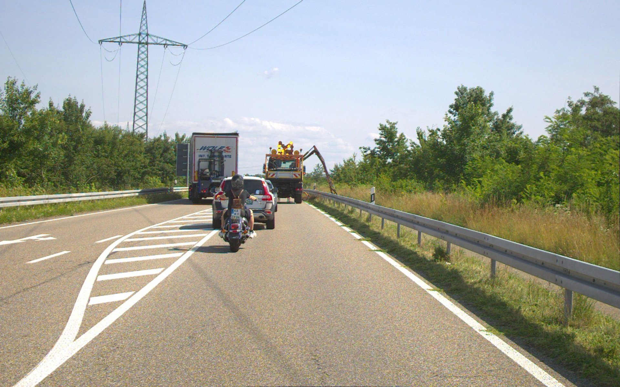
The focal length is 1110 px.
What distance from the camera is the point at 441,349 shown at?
9.96 meters

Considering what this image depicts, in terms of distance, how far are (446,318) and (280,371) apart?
3.83m

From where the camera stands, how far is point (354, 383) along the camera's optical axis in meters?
8.23

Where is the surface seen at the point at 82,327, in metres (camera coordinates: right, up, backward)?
(-2.26, -1.38, -11.09)

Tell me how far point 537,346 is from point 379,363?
1828 mm

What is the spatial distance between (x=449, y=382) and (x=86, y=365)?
2901mm

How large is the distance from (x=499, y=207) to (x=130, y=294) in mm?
22887

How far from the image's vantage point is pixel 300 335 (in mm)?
10854

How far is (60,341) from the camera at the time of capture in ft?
33.2

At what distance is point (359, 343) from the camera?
33.9ft

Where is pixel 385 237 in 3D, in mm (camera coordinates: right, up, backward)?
(1925, -1173, -27357)

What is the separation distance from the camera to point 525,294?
1376 centimetres

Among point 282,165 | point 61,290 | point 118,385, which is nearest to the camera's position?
point 118,385

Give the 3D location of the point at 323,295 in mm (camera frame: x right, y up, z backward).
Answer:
(195, -1364, -14287)

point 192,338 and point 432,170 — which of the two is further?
point 432,170

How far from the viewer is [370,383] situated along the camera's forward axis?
8.22 meters

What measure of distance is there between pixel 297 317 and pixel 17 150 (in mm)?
45038

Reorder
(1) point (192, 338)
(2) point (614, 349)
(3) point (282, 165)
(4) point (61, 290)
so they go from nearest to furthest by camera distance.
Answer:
(2) point (614, 349)
(1) point (192, 338)
(4) point (61, 290)
(3) point (282, 165)

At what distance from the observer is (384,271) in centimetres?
1797

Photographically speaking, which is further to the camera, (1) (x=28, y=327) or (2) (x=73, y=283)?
(2) (x=73, y=283)

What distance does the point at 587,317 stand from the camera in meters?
11.2

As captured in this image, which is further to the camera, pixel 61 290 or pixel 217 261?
pixel 217 261

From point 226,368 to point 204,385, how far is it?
73cm
